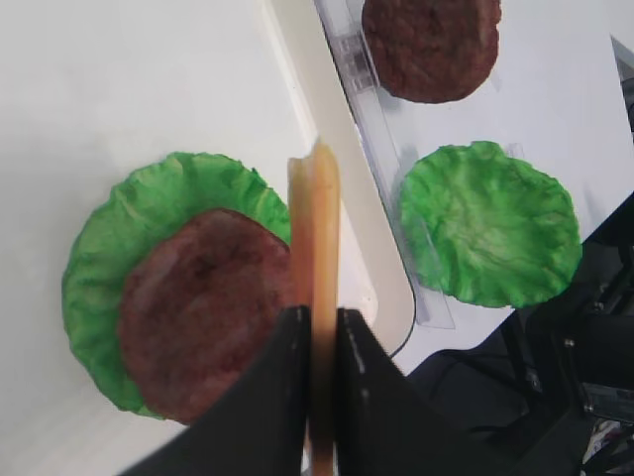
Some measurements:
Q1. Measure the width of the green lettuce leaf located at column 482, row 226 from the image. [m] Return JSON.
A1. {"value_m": 0.100}

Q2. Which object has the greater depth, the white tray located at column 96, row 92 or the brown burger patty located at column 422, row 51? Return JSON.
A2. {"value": "brown burger patty"}

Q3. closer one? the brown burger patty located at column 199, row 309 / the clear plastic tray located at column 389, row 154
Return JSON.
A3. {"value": "brown burger patty"}

